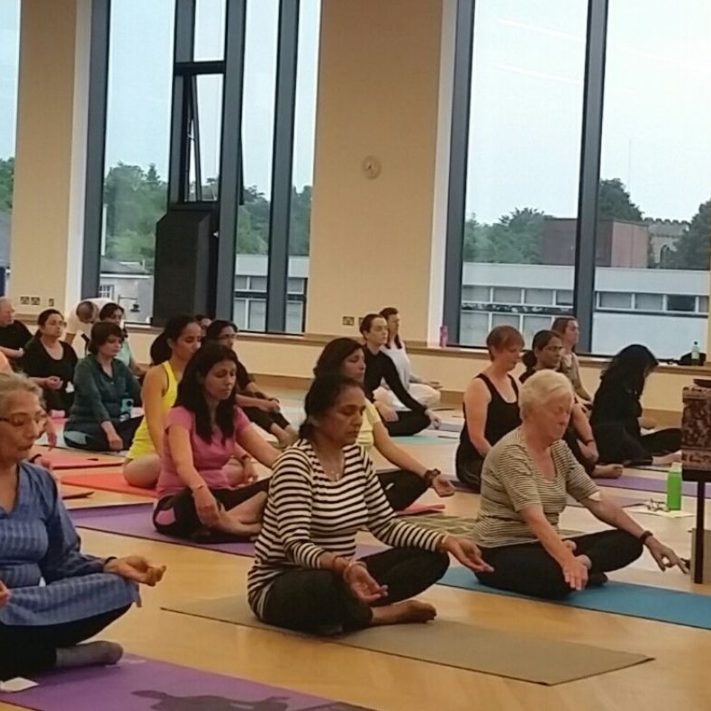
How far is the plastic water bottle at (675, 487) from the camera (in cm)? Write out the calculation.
Endpoints: (675, 462), (673, 512)
Physical size ≈ 24.0 cm
Size in pixels = sqrt((675 - 673)^2 + (512 - 462)^2) = 50 px
Focal length ≈ 1620 px
Distance from the camera = focal length * physical size / size in pixels = 1620 * 24.0 / 50 = 777.6 cm
